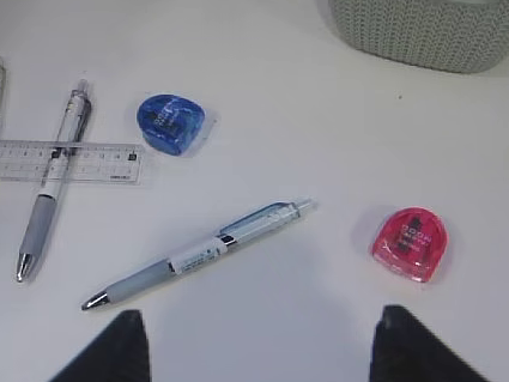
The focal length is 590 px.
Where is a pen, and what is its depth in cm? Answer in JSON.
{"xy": [274, 217], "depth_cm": 35.5}
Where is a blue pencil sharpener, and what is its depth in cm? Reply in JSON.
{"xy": [170, 121], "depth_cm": 38.3}
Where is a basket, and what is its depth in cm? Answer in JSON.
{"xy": [455, 20], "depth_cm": 35.5}
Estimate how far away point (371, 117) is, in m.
0.397
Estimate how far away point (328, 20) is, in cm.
44.0
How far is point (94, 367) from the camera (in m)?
0.092
